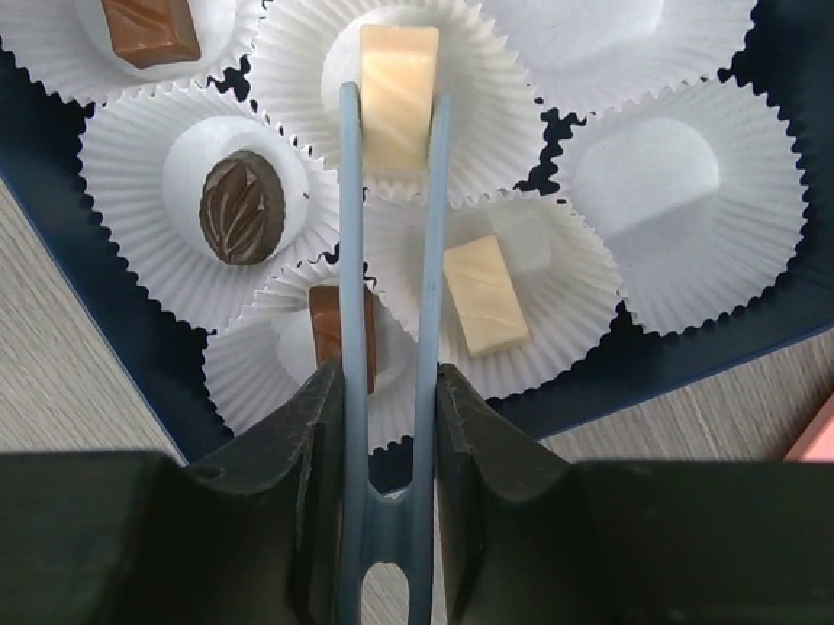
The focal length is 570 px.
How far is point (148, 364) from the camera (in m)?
0.148
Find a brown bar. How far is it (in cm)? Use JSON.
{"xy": [322, 297], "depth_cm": 18.4}
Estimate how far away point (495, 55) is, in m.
0.145
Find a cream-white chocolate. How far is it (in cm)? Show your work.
Position in the image: (477, 276)
Edge pixels: (466, 244), (502, 350)
Span in the image = √((502 − 466)² + (350 − 244)²) = 112 px
Physical span ≈ 3.4 cm
Distance from the camera = focal length × physical span ÷ span in the image = 570 × 3.4 ÷ 112 = 17.3 cm
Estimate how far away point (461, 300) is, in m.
0.171
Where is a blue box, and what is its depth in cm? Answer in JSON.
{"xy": [797, 60], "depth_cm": 13.7}
